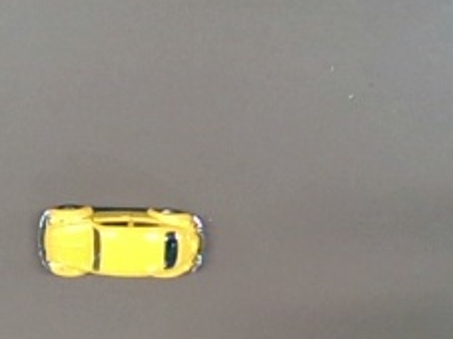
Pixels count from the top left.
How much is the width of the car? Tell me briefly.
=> The true width of the car is 4.6 centimeters.
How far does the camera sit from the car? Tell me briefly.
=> From where the picture was taken, the car is about 51.0 centimeters away.
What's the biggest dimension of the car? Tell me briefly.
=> The maximum extent of the car is roughly 11.3 centimeters.
